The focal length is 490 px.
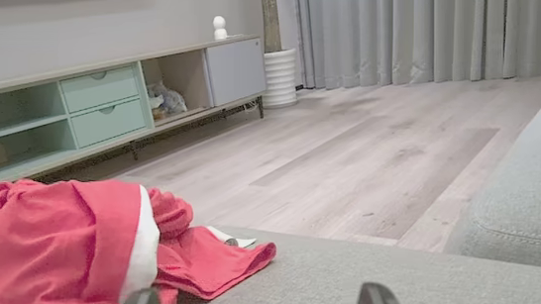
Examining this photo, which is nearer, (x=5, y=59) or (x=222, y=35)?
(x=5, y=59)

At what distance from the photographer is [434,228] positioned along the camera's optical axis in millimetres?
1315

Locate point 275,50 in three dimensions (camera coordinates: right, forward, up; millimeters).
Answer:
(32, 3509, 659)

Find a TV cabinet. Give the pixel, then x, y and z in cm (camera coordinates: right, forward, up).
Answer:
(64,116), at (-86.4, 211.0, 14.7)

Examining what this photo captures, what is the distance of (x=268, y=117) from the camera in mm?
3241

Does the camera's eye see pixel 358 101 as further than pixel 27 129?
Yes

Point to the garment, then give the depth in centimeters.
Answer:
(64, 262), 29.8 centimeters

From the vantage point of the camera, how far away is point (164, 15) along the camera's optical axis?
3.017 metres

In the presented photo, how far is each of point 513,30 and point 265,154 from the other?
2.022m

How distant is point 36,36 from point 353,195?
5.486 ft

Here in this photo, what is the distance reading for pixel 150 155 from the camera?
2.684 meters

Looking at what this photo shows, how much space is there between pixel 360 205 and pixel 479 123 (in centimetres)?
110.1

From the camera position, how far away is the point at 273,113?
131.92 inches

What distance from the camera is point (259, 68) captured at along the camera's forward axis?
314.2cm

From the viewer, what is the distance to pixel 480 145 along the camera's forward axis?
2.019m

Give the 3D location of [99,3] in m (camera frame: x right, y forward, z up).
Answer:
(-0.868, 2.665, 0.736)

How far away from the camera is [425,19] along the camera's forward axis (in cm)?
363.8

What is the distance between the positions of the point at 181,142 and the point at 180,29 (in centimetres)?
70.2

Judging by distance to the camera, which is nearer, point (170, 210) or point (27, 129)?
point (170, 210)
